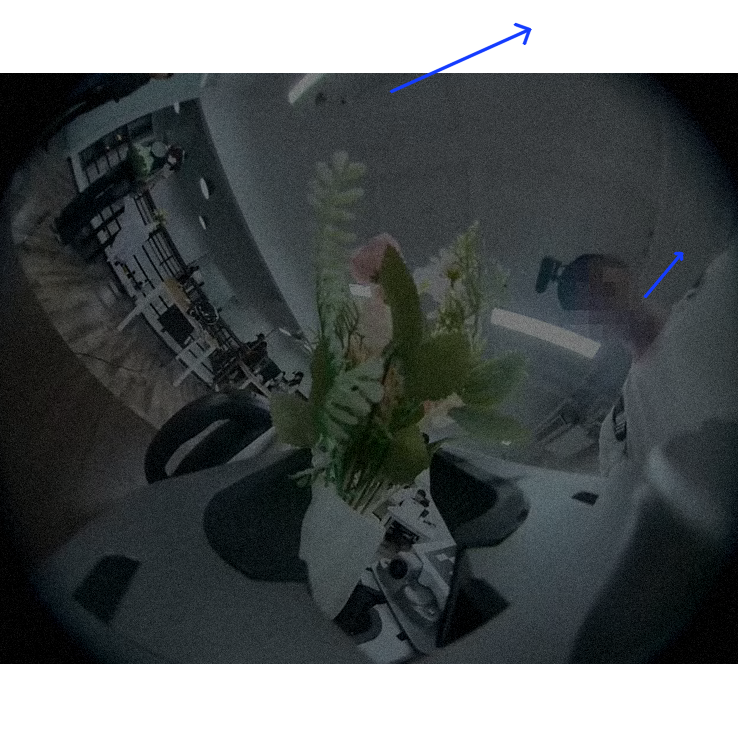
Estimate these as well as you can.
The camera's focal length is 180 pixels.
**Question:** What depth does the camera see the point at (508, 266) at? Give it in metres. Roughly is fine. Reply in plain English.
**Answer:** Somewhere near 1.7 m.

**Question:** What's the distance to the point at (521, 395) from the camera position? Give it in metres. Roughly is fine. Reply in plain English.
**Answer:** 2.6 m.

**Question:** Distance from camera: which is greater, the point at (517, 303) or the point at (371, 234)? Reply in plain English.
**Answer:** That's the point at (371, 234).

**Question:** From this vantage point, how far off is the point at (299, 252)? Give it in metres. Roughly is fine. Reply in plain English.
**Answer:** It's about 2.8 m away.

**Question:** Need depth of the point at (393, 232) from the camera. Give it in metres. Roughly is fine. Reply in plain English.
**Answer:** Around 2.3 m.

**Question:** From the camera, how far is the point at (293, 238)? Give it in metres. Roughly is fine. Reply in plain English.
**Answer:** 2.6 m.

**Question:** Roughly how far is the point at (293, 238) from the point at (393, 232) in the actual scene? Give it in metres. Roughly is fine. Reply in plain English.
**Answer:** Looks like 1.7 m.

